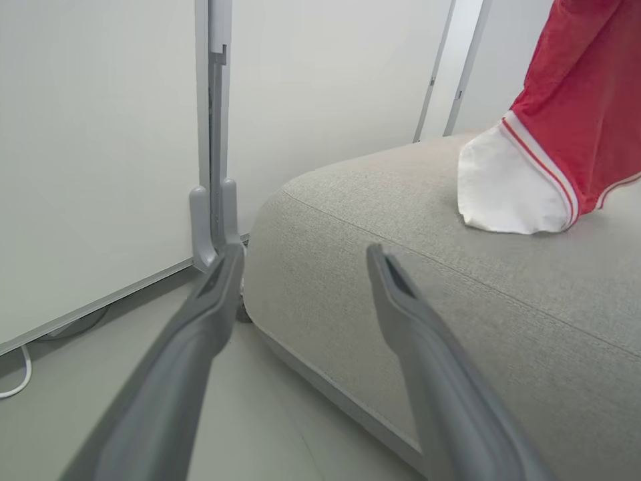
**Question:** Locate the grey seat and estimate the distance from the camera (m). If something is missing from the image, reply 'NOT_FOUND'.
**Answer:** <489, 321>, 0.30 meters

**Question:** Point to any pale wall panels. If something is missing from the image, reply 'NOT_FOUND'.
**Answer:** <22, 166>

